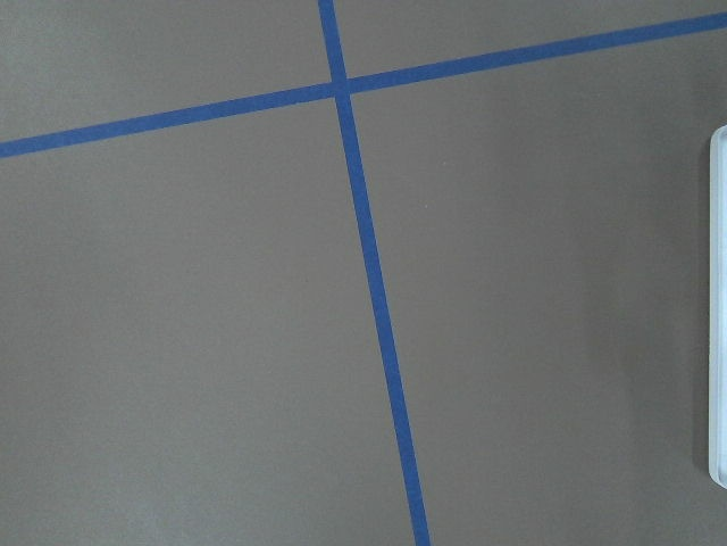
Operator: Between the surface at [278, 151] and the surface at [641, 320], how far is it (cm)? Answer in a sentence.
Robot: The direct distance between the surface at [641, 320] and the surface at [278, 151] works out to 27.1 cm.
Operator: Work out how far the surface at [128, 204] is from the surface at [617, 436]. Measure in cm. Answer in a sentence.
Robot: The real-world distance between the surface at [128, 204] and the surface at [617, 436] is approximately 36.9 cm.
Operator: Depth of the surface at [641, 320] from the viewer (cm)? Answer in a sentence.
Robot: From the viewpoint of this photo, the surface at [641, 320] is 36.1 cm away.
